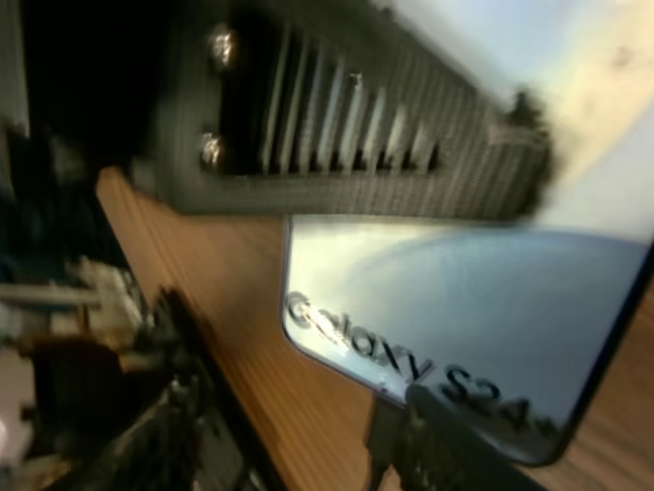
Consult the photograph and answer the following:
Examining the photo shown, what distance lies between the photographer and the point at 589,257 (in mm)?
76

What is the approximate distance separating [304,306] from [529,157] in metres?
0.065

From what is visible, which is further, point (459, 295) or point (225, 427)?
point (225, 427)

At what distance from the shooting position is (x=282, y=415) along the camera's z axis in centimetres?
35.9

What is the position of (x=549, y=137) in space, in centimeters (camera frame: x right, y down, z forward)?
(3.6, -1.7, 7.2)

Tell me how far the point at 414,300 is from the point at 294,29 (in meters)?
0.059

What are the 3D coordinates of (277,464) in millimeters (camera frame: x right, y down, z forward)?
(-41, 177, 356)

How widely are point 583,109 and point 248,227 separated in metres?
0.380

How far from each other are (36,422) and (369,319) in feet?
0.962

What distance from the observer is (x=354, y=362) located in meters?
0.112

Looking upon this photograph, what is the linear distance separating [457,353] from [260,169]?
0.057m

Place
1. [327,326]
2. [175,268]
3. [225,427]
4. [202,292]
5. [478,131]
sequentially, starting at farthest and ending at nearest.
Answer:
1. [175,268]
2. [202,292]
3. [225,427]
4. [327,326]
5. [478,131]

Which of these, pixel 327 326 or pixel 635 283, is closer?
pixel 635 283

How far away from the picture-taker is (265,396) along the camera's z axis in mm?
377

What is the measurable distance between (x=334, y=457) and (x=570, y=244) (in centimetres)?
28.5

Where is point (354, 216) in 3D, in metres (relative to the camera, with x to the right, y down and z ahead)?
(0.005, -0.006, 0.085)

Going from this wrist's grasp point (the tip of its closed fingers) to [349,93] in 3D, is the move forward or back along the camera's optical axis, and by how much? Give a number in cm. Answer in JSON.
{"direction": "back", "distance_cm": 1.7}

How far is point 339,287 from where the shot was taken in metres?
0.106

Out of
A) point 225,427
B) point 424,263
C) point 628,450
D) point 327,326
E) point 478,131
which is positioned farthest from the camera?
point 225,427

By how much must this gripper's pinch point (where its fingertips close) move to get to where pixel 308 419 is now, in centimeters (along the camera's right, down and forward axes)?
(-1.0, 9.8, 24.3)

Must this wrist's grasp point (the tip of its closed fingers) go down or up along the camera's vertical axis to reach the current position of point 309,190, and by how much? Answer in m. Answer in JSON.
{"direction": "up", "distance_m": 0.045}

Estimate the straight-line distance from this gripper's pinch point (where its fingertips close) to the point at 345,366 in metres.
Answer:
0.022

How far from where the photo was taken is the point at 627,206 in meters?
0.072

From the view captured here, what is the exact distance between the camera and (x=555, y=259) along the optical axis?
0.079 metres

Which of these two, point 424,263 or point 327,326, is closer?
point 424,263

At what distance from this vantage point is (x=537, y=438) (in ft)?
0.302

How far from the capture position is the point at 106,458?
0.194 ft
